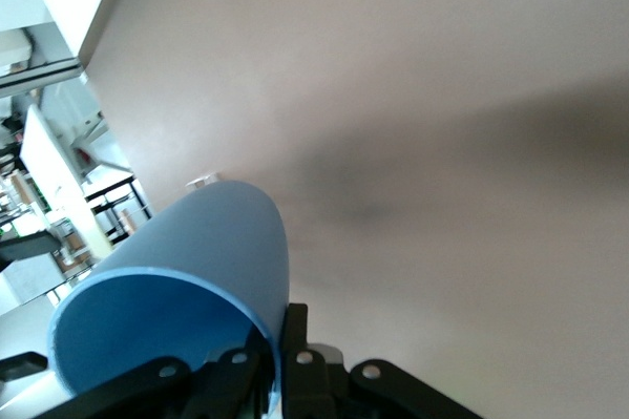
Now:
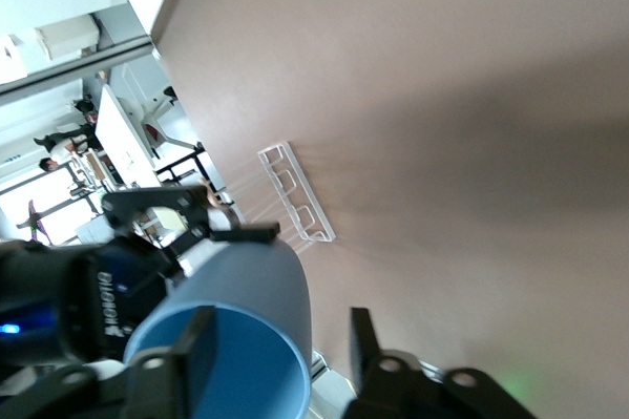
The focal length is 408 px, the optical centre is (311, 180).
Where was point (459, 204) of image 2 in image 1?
[374, 240]
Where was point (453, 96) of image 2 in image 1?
[363, 138]
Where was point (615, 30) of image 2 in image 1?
[493, 88]
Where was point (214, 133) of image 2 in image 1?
[144, 162]
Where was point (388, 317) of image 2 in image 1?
hidden
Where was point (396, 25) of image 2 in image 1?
[310, 68]
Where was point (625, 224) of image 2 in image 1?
[514, 262]
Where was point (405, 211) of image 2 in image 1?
[327, 246]
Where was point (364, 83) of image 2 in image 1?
[284, 121]
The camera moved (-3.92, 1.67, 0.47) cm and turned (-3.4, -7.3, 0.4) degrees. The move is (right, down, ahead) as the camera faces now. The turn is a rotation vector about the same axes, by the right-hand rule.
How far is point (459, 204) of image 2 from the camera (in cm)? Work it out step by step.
Same point in image 1: (374, 240)
Lens distortion: small
Corrected for the turn = (374, 240) rotated by (3.4, 7.3, -0.4) degrees = (428, 216)
Parallax in x = 428 - 459 = -31 px
Pixels from centre = 428 - 311 = 117 px
Depth = (focal length * move right - pixels from centre * move ahead) / parallax = (408 * (-3.92) - 117 * 0.47) / (-31) = (-1599.36 - 54.99) / (-31) = -1654.35 / (-31) = 53.4 cm
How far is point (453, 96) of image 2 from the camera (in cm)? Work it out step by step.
Same point in image 1: (363, 138)
Lens distortion: small
Corrected for the turn = (363, 138) rotated by (3.4, 7.3, -0.4) degrees = (417, 111)
Parallax in x = 417 - 453 = -36 px
Pixels from centre = 417 - 311 = 106 px
Depth = (focal length * move right - pixels from centre * move ahead) / parallax = (408 * (-3.92) - 106 * 0.47) / (-36) = (-1599.36 - 49.82) / (-36) = -1649.18 / (-36) = 45.8 cm
